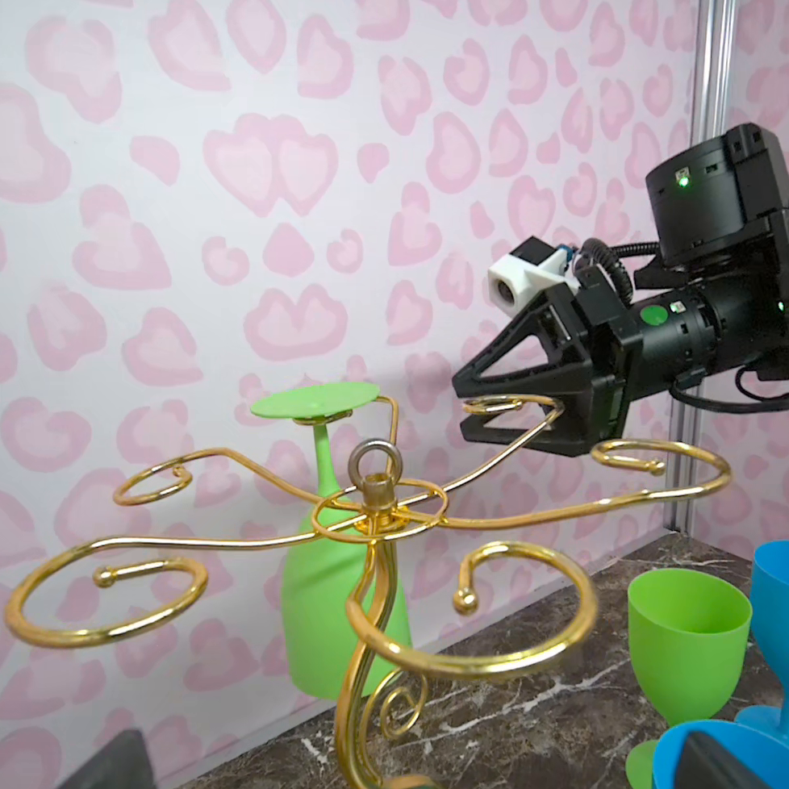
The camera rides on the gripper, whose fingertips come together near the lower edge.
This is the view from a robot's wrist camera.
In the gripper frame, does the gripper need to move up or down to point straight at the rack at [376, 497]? To aim directly at the rack at [376, 497], the end effector must shift, in its own frame, down.
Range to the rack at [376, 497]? 21.4cm, roughly.
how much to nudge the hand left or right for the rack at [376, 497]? 1.3cm to the left to line up with the rack at [376, 497].
